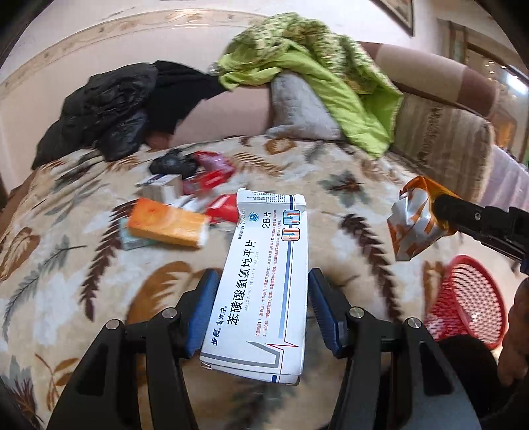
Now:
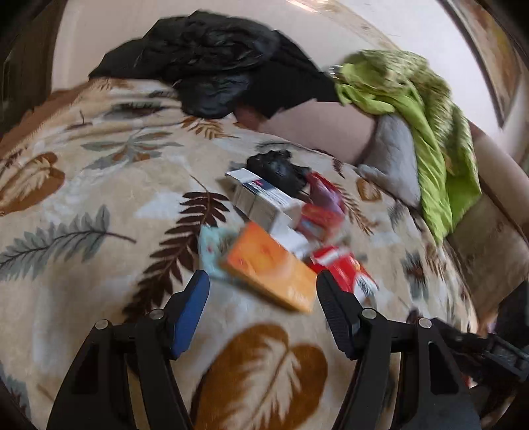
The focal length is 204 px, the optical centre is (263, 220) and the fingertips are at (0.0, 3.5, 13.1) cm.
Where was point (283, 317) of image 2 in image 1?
[188, 254]
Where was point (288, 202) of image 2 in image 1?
[169, 178]
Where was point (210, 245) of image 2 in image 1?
[125, 226]
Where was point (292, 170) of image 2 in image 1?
[183, 159]
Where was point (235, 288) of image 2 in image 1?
[152, 248]
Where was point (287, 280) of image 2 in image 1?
[173, 224]
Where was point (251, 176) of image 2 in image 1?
[152, 176]
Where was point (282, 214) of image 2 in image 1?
[164, 187]
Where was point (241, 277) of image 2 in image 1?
[147, 236]
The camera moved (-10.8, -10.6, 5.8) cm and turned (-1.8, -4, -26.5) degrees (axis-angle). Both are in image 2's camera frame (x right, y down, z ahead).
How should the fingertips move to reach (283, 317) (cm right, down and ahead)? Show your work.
Match in image 1: (188, 254)
Lens distortion: too large to triangulate
Depth by eye ~ 19.1 cm
Right of the camera ~ 2.0 cm
Down from the camera ~ 9.9 cm
Offset = (right, down, depth) - fingertips = (2.0, 9.9, 19.1) - (0.0, 3.5, 13.1) = (2.0, 6.4, 6.0) cm
Between the fingers? no
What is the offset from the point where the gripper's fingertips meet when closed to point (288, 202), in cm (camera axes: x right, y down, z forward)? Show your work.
Match in image 1: (169, 178)
Lens distortion: too large to triangulate
Depth by eye ~ 23.5 cm
Right of the camera = (x - centre x) * depth / focal length = (288 - 263) * 23.5 / 204 = 2.9 cm
Down from the camera = (y - centre y) * depth / focal length = (202 - 220) * 23.5 / 204 = -2.1 cm
Offset = (right, down, depth) - fingertips = (2.9, -2.1, 23.5) - (0.0, 3.5, 13.1) = (2.9, -5.6, 10.4) cm
Between the fingers? no
